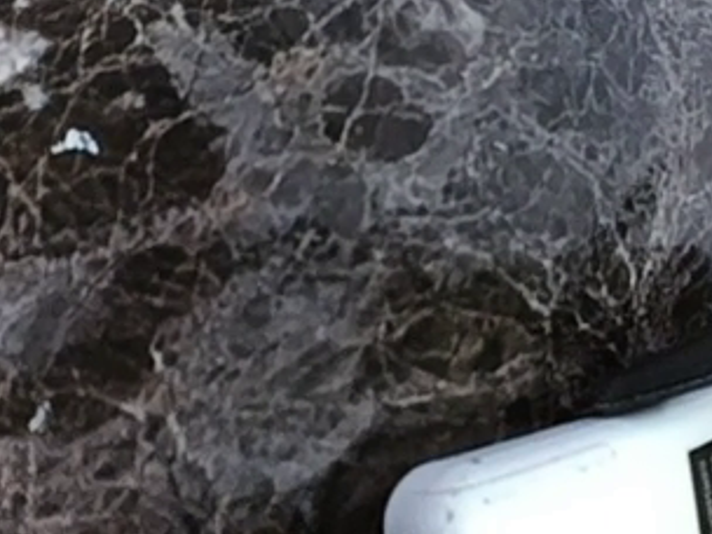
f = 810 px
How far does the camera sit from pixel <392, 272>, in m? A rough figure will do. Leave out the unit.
0.12
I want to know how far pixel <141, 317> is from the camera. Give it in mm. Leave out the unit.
102
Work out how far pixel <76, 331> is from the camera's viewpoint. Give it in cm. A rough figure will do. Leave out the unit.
10
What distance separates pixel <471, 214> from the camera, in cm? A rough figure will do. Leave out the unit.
13
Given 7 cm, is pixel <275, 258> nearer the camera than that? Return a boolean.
false
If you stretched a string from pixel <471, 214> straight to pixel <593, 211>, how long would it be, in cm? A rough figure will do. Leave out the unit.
3
